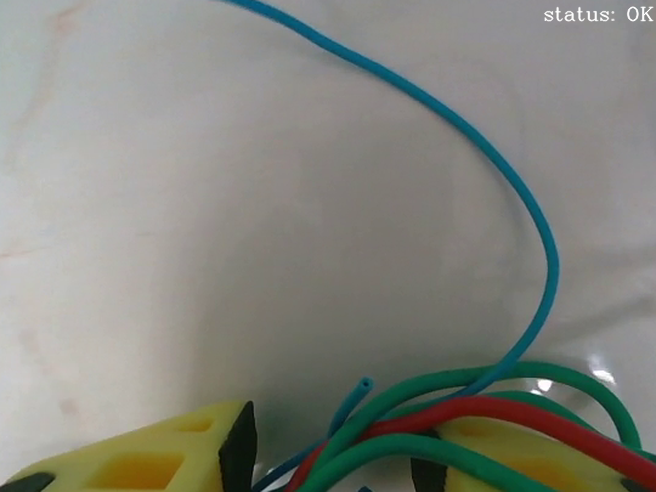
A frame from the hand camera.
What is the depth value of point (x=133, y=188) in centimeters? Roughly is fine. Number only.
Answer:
9
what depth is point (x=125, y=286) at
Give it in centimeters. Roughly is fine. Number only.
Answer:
9
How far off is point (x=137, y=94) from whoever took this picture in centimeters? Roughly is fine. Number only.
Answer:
9
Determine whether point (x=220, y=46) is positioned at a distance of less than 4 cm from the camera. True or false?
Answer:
false
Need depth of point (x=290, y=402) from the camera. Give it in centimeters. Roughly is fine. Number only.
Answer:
9
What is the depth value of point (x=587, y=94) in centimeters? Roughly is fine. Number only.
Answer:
8
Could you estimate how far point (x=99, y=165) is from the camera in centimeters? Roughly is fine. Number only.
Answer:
9
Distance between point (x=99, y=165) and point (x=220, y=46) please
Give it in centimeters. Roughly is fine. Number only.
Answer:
3
